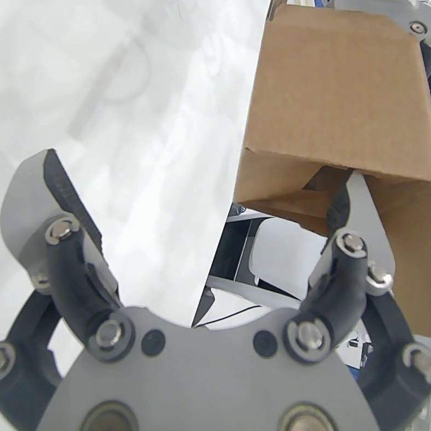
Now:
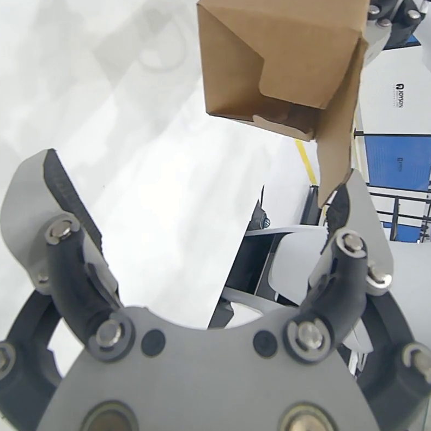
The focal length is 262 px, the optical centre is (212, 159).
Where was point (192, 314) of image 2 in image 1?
[177, 305]
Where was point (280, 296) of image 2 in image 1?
[261, 281]
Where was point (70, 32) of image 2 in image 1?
[23, 17]
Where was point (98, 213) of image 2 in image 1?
hidden
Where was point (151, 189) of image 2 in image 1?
[127, 188]
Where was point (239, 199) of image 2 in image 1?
[217, 189]
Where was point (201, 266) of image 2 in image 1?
[183, 261]
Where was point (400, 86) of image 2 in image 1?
hidden
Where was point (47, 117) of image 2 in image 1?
[2, 117]
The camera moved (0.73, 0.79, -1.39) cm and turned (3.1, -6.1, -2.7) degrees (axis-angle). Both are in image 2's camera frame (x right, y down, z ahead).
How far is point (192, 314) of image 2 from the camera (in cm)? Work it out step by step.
Match in image 1: (177, 305)
Lens distortion: small
Corrected for the turn = (177, 305) rotated by (-3.1, 6.1, 2.7) degrees = (197, 321)
Parallax in y = 321 − 314 = 7 px, too small to triangulate
Depth ≈ 36.1 cm
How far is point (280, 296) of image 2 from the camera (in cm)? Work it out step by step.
Match in image 1: (261, 281)
Lens distortion: small
Corrected for the turn = (261, 281) rotated by (-3.1, 6.1, 2.7) degrees = (286, 305)
Parallax in y = 305 − 296 = 9 px, too small to triangulate
Depth ≈ 59.8 cm
